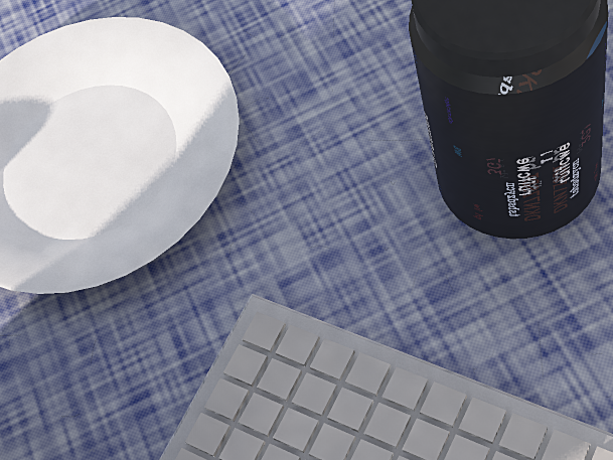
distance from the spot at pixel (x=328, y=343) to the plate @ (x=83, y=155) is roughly 20.0 centimeters
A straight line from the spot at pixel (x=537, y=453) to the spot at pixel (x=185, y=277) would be 20.4 centimeters long.
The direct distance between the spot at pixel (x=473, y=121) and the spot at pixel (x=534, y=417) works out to 13.4 centimeters.
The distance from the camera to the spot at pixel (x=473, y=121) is 46.3 centimeters.
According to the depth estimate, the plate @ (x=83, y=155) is 62.6 centimeters from the camera.
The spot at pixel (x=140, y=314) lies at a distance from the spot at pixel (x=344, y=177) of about 13.1 centimeters.
